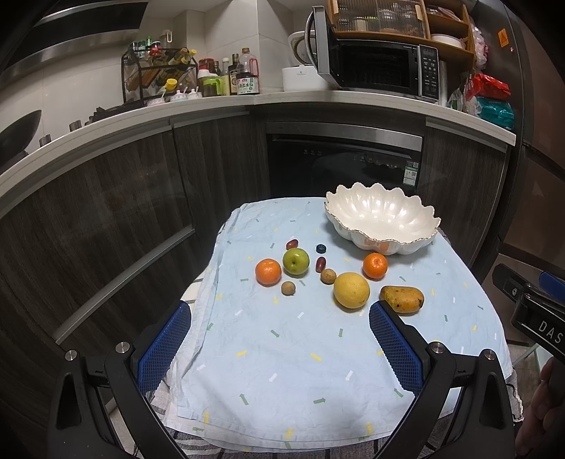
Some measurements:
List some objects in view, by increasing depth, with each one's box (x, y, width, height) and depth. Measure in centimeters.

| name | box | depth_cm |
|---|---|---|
| yellow mango | [379, 286, 45, 28] | 28.4 |
| yellow round fruit | [333, 272, 37, 37] | 29.7 |
| orange tangerine | [363, 253, 25, 27] | 35.6 |
| orange tangerine | [255, 258, 27, 28] | 35.8 |
| green apple | [282, 248, 28, 27] | 37.0 |
| white scalloped bowl | [325, 183, 116, 72] | 53.4 |
| soy sauce bottle | [237, 48, 23, 47] | 71.7 |
| soy sauce bottle | [228, 53, 11, 42] | 74.0 |

